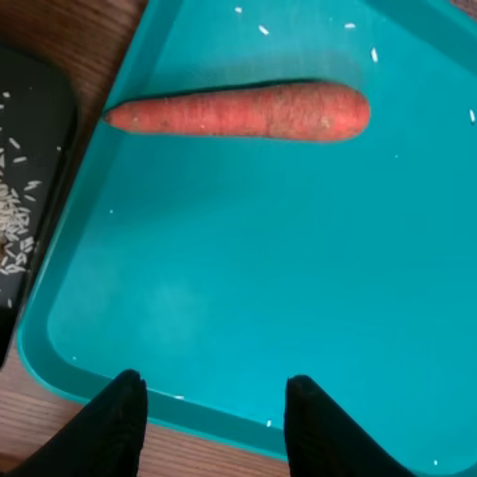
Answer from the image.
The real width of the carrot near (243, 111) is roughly 2.2 centimetres.
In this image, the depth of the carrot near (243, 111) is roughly 20.1 centimetres.
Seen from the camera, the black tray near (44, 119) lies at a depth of 21.8 centimetres.
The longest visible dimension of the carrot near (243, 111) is 12.6 centimetres.
